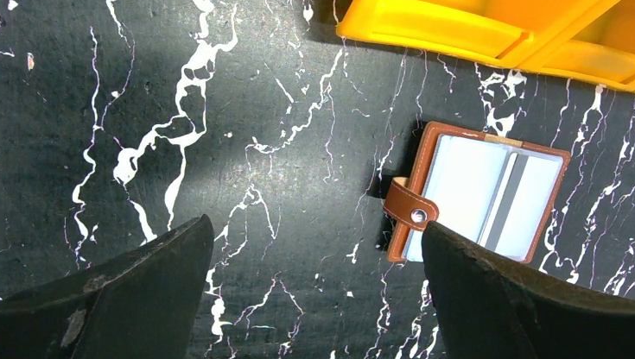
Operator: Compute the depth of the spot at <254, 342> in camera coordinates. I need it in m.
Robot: Approximately 0.267 metres
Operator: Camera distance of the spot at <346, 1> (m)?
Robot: Approximately 0.216 metres
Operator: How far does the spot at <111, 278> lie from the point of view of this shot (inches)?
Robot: Approximately 3.4 inches
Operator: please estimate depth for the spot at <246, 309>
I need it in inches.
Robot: Approximately 10.1 inches
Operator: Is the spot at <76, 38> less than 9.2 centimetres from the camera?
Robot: No
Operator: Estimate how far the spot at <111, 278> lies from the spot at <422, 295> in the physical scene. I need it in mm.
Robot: Approximately 273 millimetres
